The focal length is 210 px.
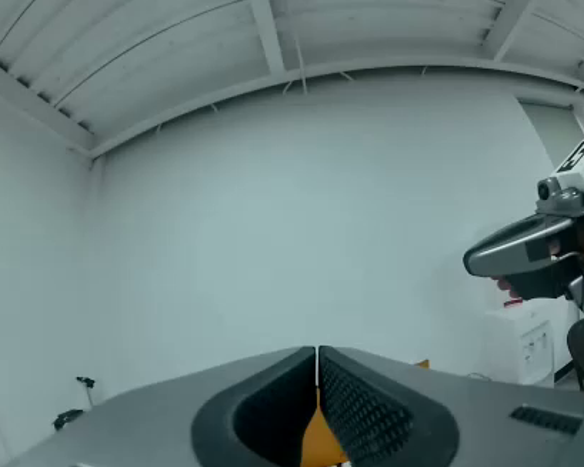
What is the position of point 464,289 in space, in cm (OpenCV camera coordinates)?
(110.8, 35.6, 111.5)

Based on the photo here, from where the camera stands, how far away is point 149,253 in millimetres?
1576

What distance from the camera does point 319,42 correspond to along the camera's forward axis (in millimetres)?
1399

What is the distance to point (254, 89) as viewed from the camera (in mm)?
1621

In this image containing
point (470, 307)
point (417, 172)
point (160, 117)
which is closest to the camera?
point (470, 307)

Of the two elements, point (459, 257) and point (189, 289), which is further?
point (189, 289)

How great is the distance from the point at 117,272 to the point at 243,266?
3.828 feet

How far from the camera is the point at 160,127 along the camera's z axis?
6.189 feet

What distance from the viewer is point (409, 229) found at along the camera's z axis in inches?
50.43

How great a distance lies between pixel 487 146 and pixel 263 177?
72.09 inches

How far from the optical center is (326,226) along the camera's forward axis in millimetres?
1385

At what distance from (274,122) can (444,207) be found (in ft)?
4.72

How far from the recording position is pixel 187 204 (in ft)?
5.29

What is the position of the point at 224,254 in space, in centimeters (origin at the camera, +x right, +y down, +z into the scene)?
(-46.0, 14.4, 146.2)

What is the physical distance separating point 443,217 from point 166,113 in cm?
235.1

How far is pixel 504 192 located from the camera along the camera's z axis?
119.5 centimetres

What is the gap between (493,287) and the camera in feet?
3.49

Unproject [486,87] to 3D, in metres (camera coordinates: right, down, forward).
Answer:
(1.863, -1.497, 1.424)

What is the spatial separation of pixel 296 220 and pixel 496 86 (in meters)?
2.49

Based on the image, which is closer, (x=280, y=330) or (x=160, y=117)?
(x=280, y=330)

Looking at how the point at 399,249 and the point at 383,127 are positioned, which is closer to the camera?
the point at 399,249

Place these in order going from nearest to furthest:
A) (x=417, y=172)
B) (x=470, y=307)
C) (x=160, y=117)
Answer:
1. (x=470, y=307)
2. (x=417, y=172)
3. (x=160, y=117)

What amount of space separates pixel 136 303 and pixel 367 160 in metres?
2.05
